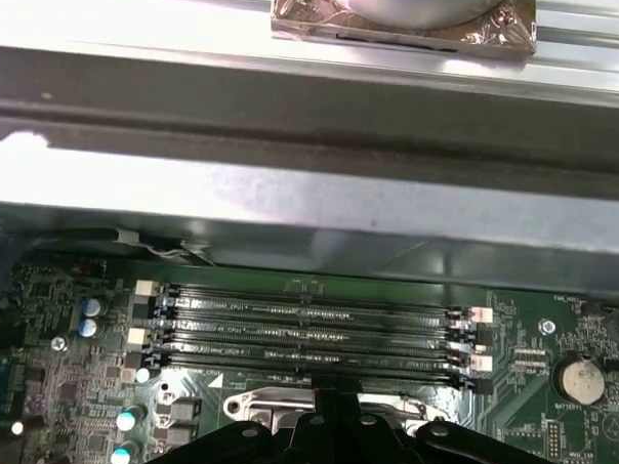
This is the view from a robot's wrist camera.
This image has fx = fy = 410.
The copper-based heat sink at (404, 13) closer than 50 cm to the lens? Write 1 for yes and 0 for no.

1

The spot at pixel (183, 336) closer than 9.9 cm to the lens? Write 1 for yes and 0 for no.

0

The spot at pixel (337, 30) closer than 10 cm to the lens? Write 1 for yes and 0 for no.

0

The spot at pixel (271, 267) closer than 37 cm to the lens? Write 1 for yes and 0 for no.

1

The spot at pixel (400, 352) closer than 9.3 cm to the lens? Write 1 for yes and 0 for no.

0

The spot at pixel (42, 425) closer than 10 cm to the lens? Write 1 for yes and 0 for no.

0

